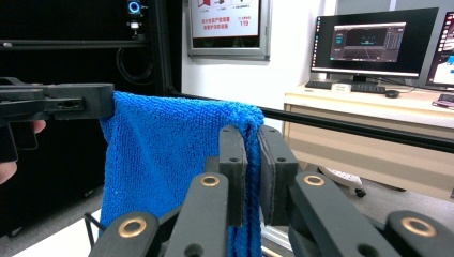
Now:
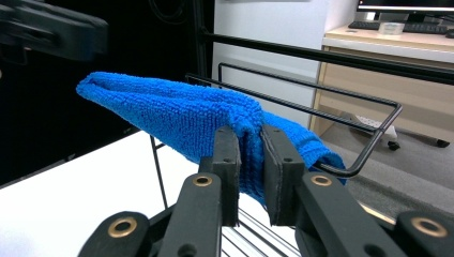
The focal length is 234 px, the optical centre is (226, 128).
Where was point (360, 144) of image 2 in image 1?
hidden
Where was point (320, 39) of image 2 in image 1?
[282, 97]
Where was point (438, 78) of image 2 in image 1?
[386, 137]
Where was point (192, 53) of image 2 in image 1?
hidden
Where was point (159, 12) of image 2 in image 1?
[126, 74]
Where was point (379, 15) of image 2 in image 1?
[330, 75]
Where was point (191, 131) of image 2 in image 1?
moved
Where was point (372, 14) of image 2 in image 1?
[323, 74]
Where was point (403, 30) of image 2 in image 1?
[351, 90]
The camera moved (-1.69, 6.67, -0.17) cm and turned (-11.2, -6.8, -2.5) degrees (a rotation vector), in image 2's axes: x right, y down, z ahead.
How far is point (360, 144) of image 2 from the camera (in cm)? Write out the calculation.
Match in image 1: hidden, so can't triangulate
Estimated depth ≈ 161.0 cm
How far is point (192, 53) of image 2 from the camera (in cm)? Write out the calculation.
Match in image 1: hidden, so can't triangulate
Estimated depth ≈ 154.5 cm
